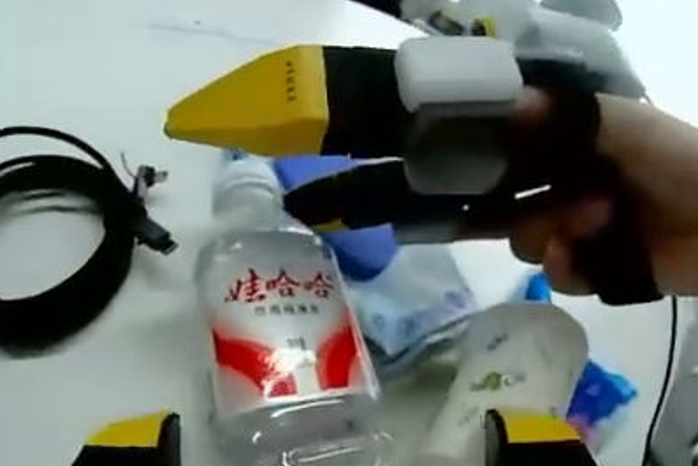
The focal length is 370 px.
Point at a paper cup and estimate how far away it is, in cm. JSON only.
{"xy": [524, 350], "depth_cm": 13.7}
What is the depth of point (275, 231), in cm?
13.1
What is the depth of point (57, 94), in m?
0.198
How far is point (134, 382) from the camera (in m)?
0.124
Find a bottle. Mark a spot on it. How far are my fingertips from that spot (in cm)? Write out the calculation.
Where the fingertips would meet: at (315, 402), depth ≈ 12.4 cm
Bottle: at (294, 382), depth ≈ 9.4 cm
Ahead = object depth - fingertip depth = 9.4 - 12.4 = -3.0 cm
Right of the fingertips ≈ -0.5 cm
Down from the fingertips ≈ -1.8 cm
Straight-line distance = √(ahead² + right² + down²) = √((-3.0)² + (-0.5)² + (-1.8)²) = 3.5 cm
